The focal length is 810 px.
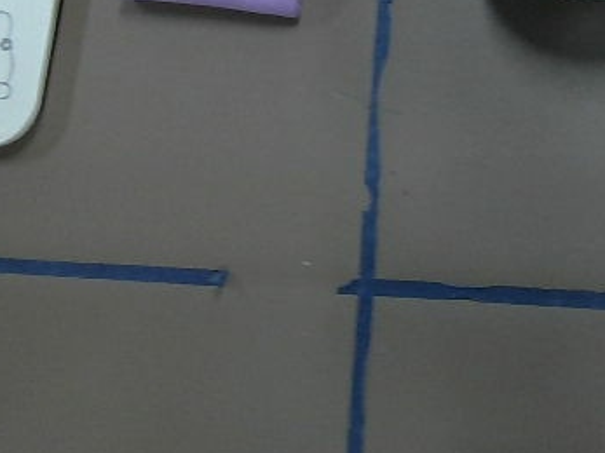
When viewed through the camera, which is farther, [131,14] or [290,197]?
[131,14]

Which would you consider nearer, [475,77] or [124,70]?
[475,77]

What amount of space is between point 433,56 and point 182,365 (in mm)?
243

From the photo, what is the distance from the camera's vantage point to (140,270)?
0.529 metres

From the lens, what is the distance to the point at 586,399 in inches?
17.19

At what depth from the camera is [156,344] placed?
0.520 meters

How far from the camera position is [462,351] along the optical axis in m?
0.460

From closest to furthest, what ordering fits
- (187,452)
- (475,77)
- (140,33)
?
(475,77)
(187,452)
(140,33)

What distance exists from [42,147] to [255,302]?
0.185m

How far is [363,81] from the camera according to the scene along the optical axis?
49.6cm

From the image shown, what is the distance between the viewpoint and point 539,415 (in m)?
0.444

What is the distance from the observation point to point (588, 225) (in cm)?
44.5

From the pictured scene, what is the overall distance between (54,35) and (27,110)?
0.055 meters

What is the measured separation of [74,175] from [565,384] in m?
0.337

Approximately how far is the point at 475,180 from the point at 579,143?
64 mm

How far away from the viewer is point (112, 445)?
1.711ft

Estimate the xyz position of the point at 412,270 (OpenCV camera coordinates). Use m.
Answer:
(0.065, 0.026, 0.474)

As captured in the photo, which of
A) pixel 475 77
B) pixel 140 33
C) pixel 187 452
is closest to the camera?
pixel 475 77

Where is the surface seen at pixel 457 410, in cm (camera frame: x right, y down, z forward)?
(8.8, 10.4, 45.8)

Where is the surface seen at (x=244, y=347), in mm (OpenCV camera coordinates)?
(-34, 72, 502)

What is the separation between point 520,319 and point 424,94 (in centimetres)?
14.5

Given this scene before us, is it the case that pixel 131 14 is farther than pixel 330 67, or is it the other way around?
pixel 131 14

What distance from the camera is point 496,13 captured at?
1.555 ft
